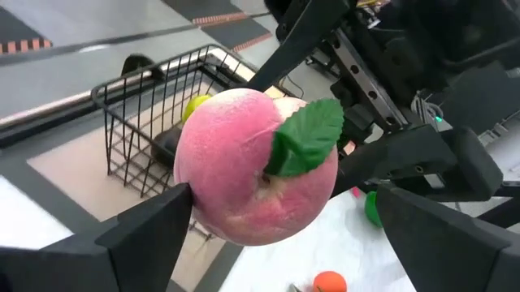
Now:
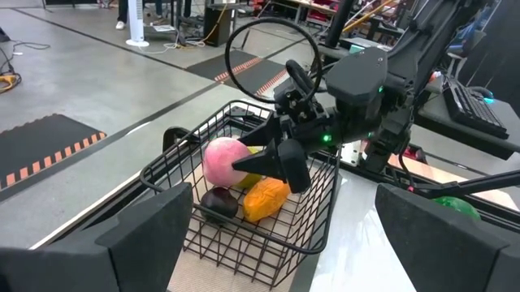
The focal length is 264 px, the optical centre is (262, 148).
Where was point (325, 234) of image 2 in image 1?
hidden
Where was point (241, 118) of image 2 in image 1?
[215, 67]
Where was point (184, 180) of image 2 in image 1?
[141, 113]
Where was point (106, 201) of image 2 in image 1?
[45, 112]
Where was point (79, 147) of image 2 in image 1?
[14, 48]
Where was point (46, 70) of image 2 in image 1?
out of view
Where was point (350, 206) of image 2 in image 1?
hidden
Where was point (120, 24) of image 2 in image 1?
out of view
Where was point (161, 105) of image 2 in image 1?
[126, 31]
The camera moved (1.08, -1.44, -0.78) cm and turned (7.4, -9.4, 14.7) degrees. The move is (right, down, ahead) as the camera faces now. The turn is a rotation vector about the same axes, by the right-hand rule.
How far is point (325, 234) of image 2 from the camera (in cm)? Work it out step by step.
Match in image 1: hidden, so can't triangulate
Depth ~ 27.4 cm
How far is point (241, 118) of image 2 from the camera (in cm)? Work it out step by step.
Match in image 1: (215, 67)
Lens distortion: small
With the camera's turn undone = (215, 67) rotated by (-7.4, 9.4, -14.7) degrees = (245, 112)
Shift in y = 112 - 118 = -6 px, too small to triangulate
Depth ~ 68.0 cm
